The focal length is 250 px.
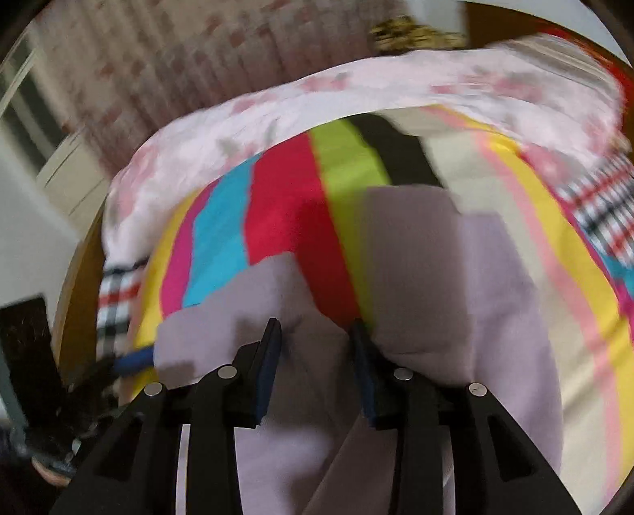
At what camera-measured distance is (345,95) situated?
40.9cm

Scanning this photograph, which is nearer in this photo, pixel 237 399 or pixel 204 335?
pixel 237 399

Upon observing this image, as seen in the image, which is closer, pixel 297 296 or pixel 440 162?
pixel 297 296

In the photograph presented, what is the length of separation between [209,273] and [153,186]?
469 millimetres

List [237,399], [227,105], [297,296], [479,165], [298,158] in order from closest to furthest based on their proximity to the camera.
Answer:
[237,399]
[297,296]
[479,165]
[298,158]
[227,105]

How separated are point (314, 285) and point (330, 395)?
5.8cm

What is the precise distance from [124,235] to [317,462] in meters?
0.616

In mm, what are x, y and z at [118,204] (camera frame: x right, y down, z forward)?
(-540, -148, 516)

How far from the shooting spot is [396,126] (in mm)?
196

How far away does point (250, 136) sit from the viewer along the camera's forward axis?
43.8cm

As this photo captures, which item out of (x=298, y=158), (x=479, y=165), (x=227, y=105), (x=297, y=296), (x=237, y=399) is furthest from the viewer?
(x=227, y=105)

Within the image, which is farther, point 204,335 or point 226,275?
point 226,275

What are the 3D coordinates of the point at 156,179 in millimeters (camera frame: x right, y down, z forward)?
(-372, -183, 476)

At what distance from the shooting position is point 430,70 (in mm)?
620

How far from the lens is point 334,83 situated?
2.005 ft

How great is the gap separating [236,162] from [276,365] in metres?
0.436

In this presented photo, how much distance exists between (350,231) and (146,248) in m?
0.522

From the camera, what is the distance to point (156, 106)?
46.23 inches

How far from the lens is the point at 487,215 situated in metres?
0.132

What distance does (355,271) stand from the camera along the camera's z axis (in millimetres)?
130

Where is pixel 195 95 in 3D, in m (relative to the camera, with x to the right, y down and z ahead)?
(-0.784, -1.057, 1.232)

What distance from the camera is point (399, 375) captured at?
0.245 ft

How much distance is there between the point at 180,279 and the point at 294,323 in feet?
0.400
